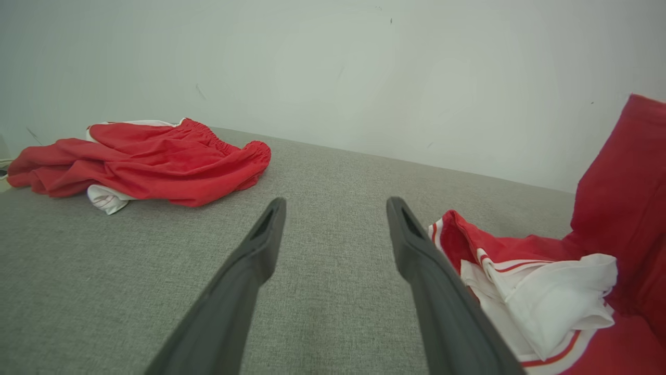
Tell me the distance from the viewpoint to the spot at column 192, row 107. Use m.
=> Estimated at 0.590 m.
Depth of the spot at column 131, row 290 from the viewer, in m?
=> About 0.172 m.
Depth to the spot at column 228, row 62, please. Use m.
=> About 0.550 m.
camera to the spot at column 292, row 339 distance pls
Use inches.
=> About 6.6 in from the camera.
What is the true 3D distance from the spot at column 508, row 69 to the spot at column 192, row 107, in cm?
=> Roughly 73.6 cm in a straight line.
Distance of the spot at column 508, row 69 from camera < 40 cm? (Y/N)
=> N
